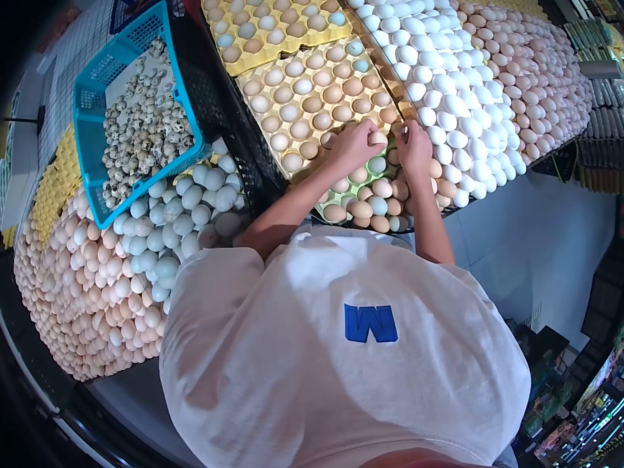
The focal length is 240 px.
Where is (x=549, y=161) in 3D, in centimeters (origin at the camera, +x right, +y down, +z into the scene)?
(188.5, -62.6, 113.2)

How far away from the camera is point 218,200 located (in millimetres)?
466

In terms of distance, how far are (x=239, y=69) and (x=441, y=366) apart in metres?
0.589

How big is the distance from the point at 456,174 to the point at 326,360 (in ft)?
1.564

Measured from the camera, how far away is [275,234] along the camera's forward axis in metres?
0.384

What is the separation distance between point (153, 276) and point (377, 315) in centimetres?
51.7

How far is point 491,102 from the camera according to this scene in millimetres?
371

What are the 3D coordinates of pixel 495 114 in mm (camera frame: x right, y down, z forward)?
(392, -274, 363)

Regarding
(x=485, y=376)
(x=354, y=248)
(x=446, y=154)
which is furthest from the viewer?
(x=446, y=154)

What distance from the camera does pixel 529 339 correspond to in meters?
1.389

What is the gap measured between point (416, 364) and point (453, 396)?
0.048m

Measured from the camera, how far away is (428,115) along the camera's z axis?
17.25 inches

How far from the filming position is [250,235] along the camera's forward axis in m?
0.377

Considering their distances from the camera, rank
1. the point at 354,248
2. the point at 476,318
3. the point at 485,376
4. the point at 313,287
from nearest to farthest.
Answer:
the point at 485,376 < the point at 476,318 < the point at 313,287 < the point at 354,248

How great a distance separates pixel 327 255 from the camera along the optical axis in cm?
30.9

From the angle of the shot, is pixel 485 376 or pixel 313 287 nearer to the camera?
pixel 485 376

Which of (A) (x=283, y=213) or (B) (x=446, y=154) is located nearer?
(A) (x=283, y=213)

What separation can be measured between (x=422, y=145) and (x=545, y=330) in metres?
2.825

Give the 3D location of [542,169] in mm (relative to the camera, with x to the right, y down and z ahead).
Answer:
(1759, -537, 1144)

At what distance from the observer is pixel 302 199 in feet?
1.285

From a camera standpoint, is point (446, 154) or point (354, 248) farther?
point (446, 154)

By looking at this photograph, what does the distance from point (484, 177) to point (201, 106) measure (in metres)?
0.634

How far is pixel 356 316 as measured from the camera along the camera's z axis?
23.3cm
